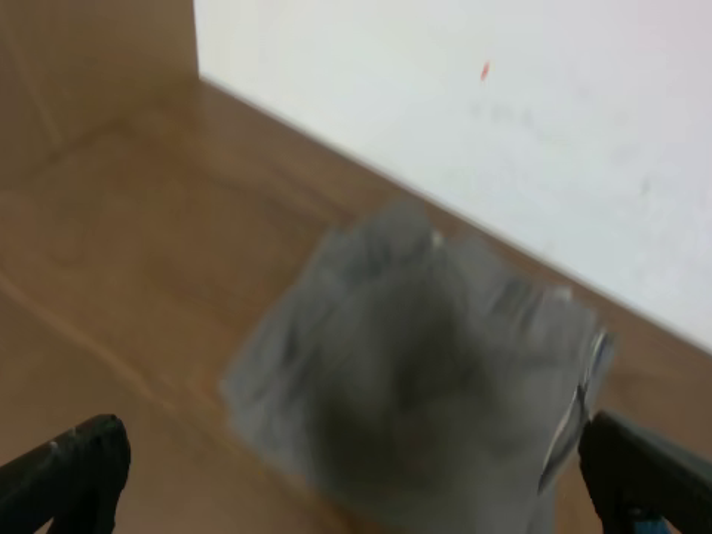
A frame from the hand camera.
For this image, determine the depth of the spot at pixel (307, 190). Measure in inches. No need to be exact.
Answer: 22 in, roughly.
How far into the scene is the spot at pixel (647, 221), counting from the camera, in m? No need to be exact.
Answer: I'd say 0.46 m.
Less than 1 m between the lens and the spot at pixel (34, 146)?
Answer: Yes.
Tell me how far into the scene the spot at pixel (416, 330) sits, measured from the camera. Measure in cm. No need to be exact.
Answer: About 40 cm.
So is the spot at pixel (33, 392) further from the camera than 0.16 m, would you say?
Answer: Yes.
